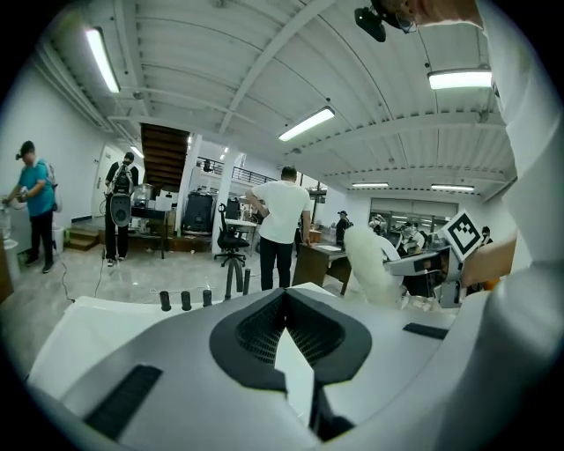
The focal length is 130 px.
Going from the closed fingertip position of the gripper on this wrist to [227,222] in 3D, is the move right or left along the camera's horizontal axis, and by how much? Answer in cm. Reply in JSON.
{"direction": "left", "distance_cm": 113.3}

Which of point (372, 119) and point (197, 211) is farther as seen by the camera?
point (197, 211)

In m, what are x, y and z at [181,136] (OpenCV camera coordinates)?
(-2.429, -2.081, 2.427)

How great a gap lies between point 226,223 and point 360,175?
411.8 cm

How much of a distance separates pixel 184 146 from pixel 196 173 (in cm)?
98.6

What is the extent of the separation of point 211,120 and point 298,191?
256.0 centimetres

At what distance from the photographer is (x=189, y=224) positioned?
8.625 feet

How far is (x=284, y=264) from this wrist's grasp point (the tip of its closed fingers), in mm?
1404

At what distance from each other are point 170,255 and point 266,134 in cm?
317.7

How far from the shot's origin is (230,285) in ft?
1.908

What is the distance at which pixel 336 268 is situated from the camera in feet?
6.153

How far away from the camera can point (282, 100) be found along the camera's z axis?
5.256ft

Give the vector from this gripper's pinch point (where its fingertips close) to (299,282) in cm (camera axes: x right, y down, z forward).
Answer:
(22.3, 71.3, 148.0)

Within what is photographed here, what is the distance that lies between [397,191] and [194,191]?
6.502 metres

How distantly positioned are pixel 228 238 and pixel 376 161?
3.852 metres

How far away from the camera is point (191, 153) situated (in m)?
2.436

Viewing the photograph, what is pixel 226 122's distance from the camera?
2.066m

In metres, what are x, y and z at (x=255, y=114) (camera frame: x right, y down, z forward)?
(-0.468, -1.964, 1.979)

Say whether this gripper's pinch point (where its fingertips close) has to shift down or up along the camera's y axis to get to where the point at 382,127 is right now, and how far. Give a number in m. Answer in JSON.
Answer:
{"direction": "up", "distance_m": 1.530}

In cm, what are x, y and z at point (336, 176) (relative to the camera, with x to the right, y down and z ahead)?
(191.6, -159.2, 426.7)

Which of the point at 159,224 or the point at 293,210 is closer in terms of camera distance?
the point at 293,210

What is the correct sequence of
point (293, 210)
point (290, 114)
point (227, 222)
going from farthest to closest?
point (227, 222), point (290, 114), point (293, 210)

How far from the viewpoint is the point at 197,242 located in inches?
99.29

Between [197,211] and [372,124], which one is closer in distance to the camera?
[372,124]

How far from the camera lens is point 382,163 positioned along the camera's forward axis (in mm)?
2668

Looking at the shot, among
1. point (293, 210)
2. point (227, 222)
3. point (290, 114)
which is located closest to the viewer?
point (293, 210)

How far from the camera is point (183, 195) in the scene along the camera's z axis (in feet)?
8.289
